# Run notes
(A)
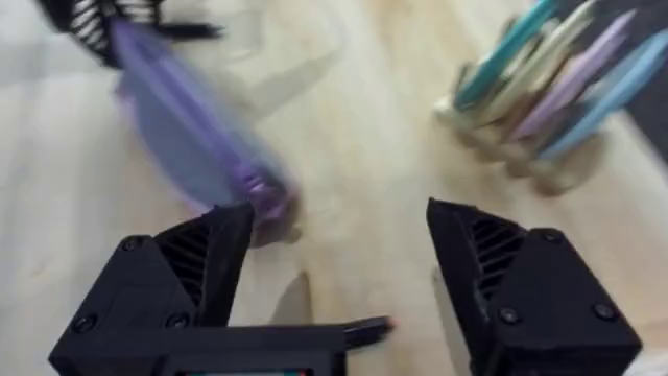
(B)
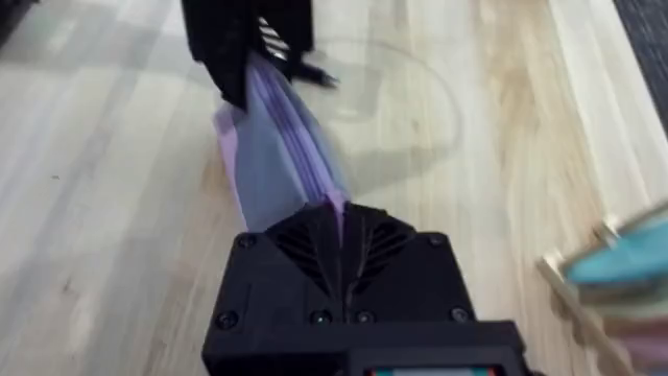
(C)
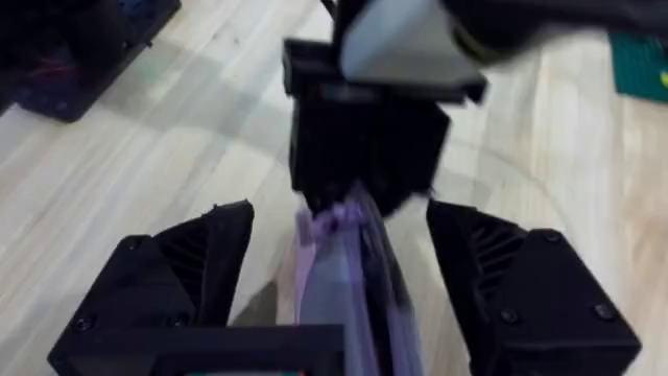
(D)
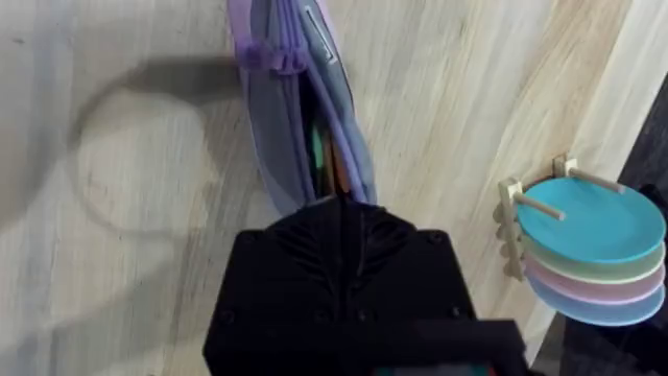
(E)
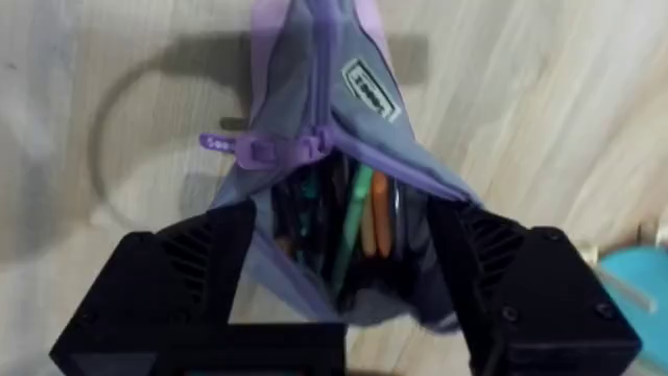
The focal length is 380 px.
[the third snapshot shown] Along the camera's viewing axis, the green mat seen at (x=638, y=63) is 43.8 centimeters out.
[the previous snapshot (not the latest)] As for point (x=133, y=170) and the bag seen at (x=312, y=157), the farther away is point (x=133, y=170).
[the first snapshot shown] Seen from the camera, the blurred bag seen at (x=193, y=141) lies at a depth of 25.8 centimeters.
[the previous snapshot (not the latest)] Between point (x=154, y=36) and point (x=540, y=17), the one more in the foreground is point (x=154, y=36).
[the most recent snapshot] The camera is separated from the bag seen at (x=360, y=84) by 21.1 centimeters.
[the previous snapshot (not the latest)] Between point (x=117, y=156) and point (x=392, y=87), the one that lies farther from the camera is point (x=392, y=87).
